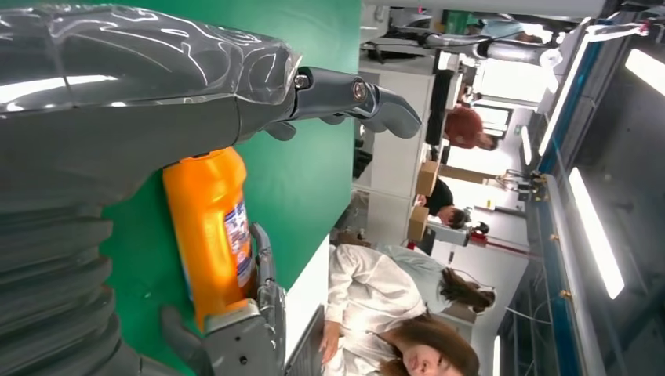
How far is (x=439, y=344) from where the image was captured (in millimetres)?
1064
